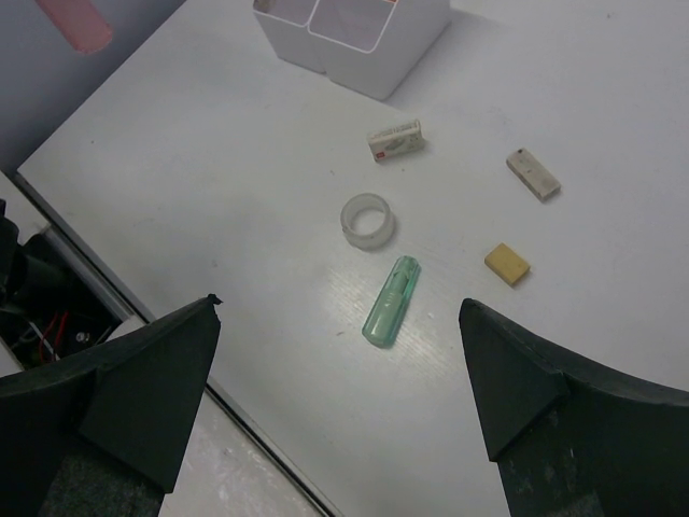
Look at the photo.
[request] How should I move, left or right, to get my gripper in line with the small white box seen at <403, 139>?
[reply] right
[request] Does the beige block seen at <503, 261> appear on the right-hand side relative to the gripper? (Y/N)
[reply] Y
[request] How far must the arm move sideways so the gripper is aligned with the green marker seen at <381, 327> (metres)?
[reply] right 0.029
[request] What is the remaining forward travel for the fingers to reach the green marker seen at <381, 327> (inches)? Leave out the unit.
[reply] 4.2
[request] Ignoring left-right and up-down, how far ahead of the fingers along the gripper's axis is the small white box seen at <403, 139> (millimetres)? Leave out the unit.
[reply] 281
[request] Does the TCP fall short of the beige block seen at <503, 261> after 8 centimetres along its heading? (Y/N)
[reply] Y
